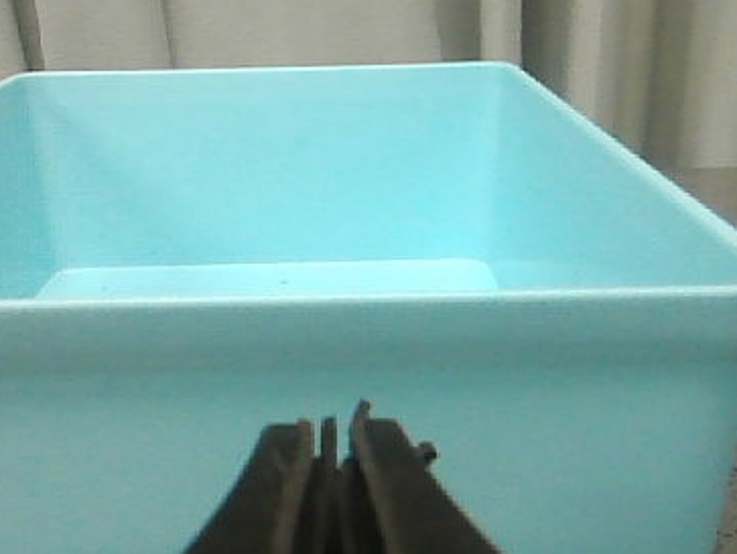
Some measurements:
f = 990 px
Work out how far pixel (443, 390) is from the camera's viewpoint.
7.5 in
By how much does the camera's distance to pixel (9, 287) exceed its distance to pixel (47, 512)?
9.2 in
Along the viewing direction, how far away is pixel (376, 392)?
7.5 in
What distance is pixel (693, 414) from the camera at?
7.7 in
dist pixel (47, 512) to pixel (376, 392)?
2.8 in
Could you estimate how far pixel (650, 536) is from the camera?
8.2 in
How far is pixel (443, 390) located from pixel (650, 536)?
2.2 in
